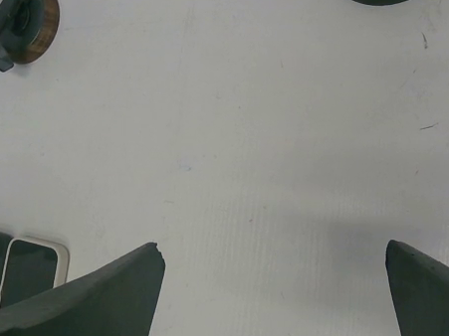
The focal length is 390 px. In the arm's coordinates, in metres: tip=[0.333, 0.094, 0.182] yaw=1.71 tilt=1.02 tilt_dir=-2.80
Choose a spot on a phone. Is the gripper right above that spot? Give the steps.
Phone: at (36, 263)
Going straight down, the gripper lands at: (343, 247)
Offset right in the image ≈ -0.312 m
Offset up in the image ≈ -0.018 m
Image right, in the arm's axes = (cos(yaw), sin(yaw)) = (cos(1.71), sin(1.71)) = (-0.139, 0.990)
Image up, in the arm's axes = (-sin(yaw), cos(yaw)) = (-0.990, -0.139)
Move = offset right · image right + offset up · image up = -0.312 · (-0.139, 0.990) + (-0.018) · (-0.990, -0.139) = (0.061, -0.306) m
Target = tip + move = (0.333, 0.094) + (0.061, -0.306) = (0.394, -0.212) m
Length of the move = √(0.061² + (-0.306)²) = 0.312 m
Lined up (within 0.02 m)? 0.312 ≥ 0.02, so no
